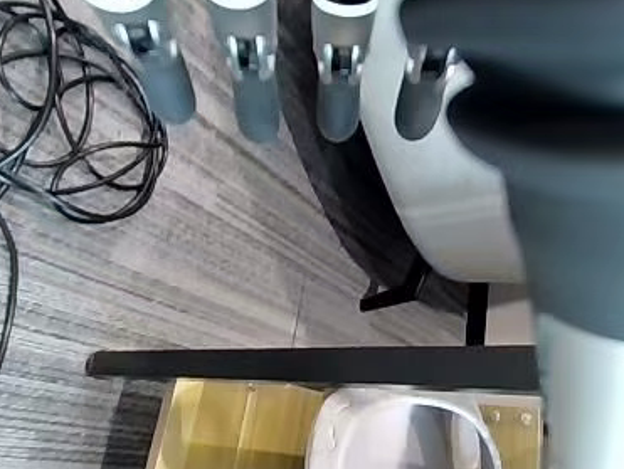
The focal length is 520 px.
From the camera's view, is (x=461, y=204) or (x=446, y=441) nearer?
(x=446, y=441)

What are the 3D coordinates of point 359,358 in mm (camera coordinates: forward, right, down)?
(312, 29, 77)

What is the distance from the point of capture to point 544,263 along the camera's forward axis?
7.6 cm

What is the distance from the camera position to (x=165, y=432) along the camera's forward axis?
420 millimetres

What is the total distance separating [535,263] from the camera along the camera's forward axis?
0.08m

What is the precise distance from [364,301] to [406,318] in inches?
5.78

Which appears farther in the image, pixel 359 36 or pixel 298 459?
pixel 298 459

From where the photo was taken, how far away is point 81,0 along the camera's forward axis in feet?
1.83

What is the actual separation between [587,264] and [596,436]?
41 millimetres

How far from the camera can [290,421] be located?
0.53 m

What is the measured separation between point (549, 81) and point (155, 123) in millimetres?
568

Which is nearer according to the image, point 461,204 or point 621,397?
point 621,397

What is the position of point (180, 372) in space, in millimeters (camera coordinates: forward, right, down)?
(405, -105, 110)

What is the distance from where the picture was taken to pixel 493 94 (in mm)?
69

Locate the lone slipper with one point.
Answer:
(404, 454)

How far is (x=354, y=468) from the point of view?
303mm

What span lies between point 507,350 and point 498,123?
222 mm

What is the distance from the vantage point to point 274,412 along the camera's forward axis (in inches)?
20.44
